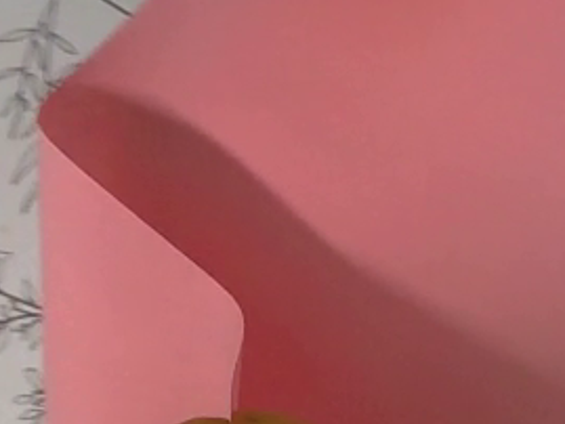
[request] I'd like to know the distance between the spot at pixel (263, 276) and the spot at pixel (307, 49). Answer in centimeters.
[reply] Looks like 3.8 centimeters.
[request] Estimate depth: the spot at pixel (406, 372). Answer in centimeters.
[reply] It's roughly 11.8 centimeters from the lens.
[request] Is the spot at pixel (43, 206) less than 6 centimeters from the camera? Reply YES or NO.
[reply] NO
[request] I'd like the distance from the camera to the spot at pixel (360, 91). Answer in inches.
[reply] Estimated at 5.1 inches.
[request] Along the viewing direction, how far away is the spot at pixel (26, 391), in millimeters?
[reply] Approximately 137 millimeters.
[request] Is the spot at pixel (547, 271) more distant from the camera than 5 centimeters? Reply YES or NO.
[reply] YES
